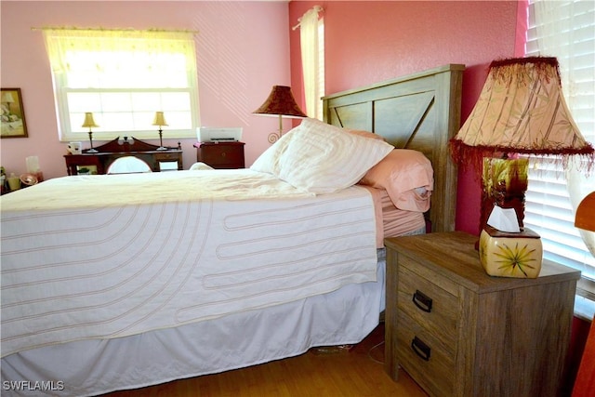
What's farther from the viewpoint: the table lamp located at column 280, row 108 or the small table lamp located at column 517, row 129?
the table lamp
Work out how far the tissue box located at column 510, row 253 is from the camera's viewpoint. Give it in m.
1.28 m
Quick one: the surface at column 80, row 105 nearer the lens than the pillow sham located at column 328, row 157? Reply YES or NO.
NO
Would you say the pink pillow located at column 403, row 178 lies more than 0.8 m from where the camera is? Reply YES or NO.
YES
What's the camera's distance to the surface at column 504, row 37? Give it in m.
1.65 m
